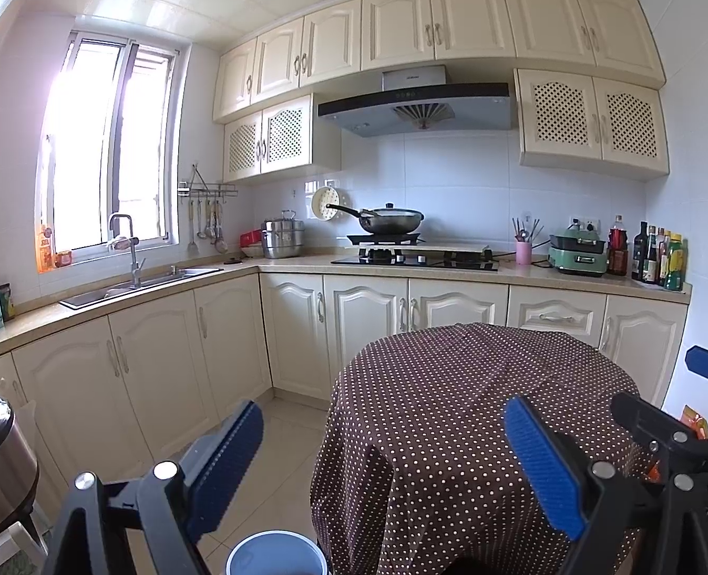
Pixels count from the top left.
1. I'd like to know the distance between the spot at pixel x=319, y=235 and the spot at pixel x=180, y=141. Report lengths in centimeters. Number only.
114.7
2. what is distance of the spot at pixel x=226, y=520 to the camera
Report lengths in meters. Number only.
0.891
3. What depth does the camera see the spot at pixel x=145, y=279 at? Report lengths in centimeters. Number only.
149.9
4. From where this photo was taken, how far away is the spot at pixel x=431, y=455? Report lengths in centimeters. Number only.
33.7
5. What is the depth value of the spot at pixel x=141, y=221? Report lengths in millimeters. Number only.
1663
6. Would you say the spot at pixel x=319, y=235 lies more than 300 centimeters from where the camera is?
Nope.
